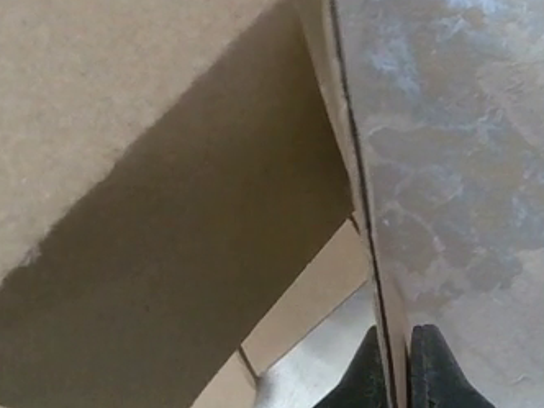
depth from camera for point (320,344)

It's roughly 26.6 centimetres from the lens.

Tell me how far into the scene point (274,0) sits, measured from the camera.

Roughly 8.9 centimetres.

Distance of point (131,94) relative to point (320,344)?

Straight line: 19.2 centimetres.

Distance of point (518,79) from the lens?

Maybe 24.5 centimetres.

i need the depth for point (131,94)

I'd estimate 8.9 centimetres.

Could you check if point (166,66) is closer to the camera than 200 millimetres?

Yes.

